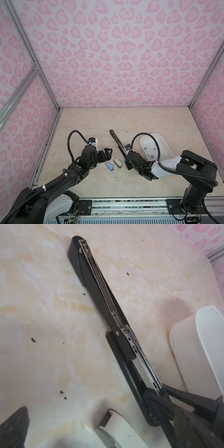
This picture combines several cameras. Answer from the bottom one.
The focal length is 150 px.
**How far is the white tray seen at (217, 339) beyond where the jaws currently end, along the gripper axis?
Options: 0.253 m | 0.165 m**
0.253 m

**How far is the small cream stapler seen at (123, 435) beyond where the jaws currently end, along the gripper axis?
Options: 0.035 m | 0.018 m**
0.035 m

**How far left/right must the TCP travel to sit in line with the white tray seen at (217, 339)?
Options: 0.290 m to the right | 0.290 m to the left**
0.290 m to the right

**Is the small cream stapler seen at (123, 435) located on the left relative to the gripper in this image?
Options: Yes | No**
No

